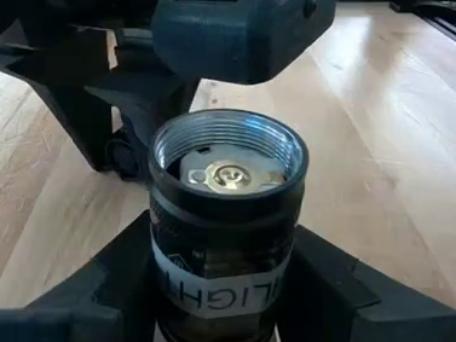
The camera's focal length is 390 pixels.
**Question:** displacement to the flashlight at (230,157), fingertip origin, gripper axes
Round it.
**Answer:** Right: 0 centimeters, up: 3 centimeters and back: 2 centimeters

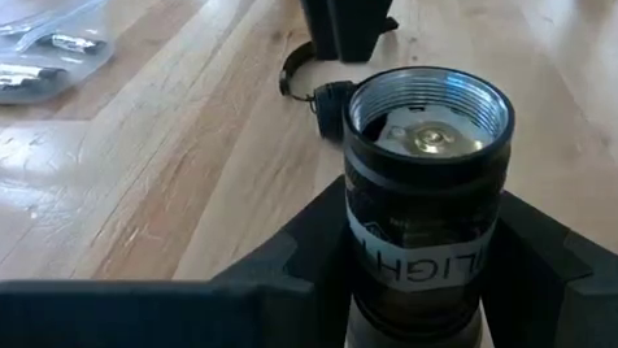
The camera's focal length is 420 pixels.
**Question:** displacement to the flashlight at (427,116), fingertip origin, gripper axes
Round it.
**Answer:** Right: 0 centimeters, up: 3 centimeters and back: 2 centimeters

